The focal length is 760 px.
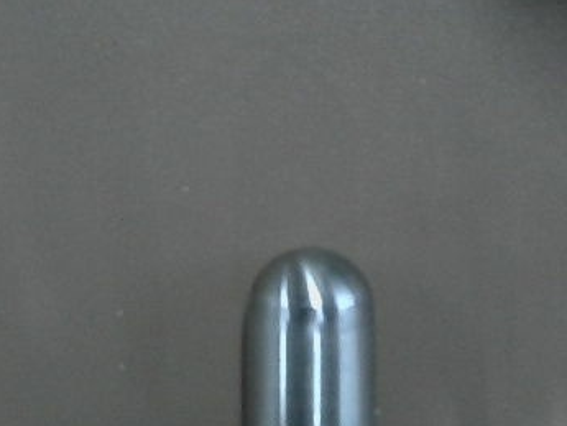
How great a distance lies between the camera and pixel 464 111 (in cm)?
15.7

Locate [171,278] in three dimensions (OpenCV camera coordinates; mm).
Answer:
(-23, 14, 161)

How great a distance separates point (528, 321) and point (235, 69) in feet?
0.265

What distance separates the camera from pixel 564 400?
0.165 meters

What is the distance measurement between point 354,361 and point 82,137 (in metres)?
0.071

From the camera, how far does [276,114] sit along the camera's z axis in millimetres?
156

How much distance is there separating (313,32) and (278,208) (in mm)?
37

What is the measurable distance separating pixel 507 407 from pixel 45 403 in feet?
0.318

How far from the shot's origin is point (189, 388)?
0.164 meters

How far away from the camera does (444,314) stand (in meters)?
0.162

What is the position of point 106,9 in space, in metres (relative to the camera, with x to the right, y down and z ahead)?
(-0.037, -0.042, 0.154)

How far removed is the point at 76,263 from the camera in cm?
16.0

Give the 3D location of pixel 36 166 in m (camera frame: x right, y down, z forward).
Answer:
(-0.051, -0.010, 0.158)

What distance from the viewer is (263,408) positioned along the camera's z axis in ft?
0.478

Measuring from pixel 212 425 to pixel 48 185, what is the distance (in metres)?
0.061

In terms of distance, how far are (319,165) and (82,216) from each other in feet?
0.165

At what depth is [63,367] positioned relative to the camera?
163 mm

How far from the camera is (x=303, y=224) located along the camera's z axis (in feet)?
0.523
